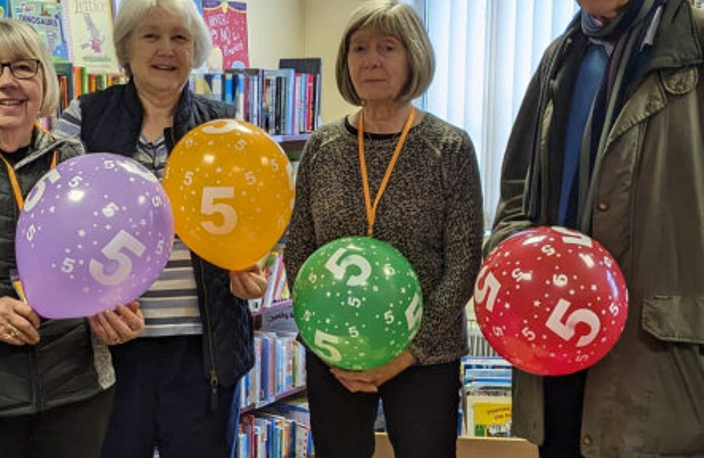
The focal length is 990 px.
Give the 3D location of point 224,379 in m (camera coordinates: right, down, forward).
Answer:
(-0.30, 0.35, 2.30)

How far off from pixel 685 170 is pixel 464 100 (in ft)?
9.01

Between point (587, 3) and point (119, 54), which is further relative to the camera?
point (119, 54)

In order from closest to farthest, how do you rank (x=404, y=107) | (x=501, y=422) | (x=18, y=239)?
(x=18, y=239) < (x=404, y=107) < (x=501, y=422)

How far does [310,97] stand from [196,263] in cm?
191

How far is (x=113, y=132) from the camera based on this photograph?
2.26m

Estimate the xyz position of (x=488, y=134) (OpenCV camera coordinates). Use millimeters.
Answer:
(609, -426, 4594)

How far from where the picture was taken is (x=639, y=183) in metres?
1.93

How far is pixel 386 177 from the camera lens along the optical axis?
226 centimetres

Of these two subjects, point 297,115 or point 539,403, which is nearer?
point 539,403

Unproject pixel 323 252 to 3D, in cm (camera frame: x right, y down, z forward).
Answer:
(-6, 5, 212)

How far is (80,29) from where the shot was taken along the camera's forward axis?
338cm

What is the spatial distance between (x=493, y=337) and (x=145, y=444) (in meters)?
0.89

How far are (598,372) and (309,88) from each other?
2335 millimetres

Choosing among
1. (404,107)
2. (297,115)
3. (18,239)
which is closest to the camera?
(18,239)

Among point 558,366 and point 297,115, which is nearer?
point 558,366

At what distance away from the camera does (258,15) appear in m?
4.49

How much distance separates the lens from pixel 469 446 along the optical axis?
327 centimetres

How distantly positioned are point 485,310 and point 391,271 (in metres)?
0.21

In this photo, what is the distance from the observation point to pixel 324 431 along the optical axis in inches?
90.9

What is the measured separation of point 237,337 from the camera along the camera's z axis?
2.33m

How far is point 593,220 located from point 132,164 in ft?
2.93

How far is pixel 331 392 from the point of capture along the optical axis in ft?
7.47
